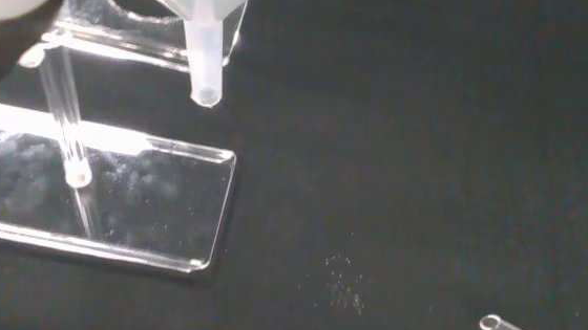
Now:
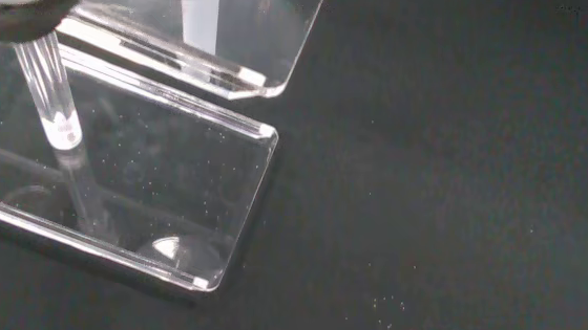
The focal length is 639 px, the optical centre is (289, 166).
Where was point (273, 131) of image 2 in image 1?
[232, 154]
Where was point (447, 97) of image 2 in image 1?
[358, 115]
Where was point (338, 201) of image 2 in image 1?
[288, 196]
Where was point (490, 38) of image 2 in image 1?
[382, 71]
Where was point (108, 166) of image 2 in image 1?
[113, 195]
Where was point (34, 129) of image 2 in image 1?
[56, 176]
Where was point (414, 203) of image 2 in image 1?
[344, 190]
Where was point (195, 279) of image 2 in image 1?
[190, 262]
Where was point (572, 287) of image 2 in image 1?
[471, 230]
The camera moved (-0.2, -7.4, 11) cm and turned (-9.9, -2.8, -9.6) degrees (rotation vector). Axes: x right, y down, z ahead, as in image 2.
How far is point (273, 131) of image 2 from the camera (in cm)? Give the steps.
Same point in image 1: (232, 154)
Lens distortion: small
Corrected for the turn = (232, 154) rotated by (9.9, 2.8, 9.6) degrees = (275, 36)
Shift in y = 36 − 131 = -95 px
Pixels from centre = 36 − 166 = -130 px
Depth = (focal length × move down − pixels from centre × move ahead) / shift = (639 × (-7.4) − (-130) × 11) / (-95) = (-4728.6 − (-1430)) / (-95) = -3298.6 / (-95) = 34.7 cm
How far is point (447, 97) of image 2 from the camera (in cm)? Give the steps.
Same point in image 1: (358, 115)
Lens distortion: small
Corrected for the turn = (358, 115) rotated by (9.9, 2.8, 9.6) degrees = (409, 16)
Shift in y = 16 − 97 = -81 px
Pixels from centre = 16 − 166 = -150 px
Depth = (focal length × move down − pixels from centre × move ahead) / shift = (639 × (-7.4) − (-150) × 11) / (-81) = (-4728.6 − (-1650)) / (-81) = -3078.6 / (-81) = 38.0 cm
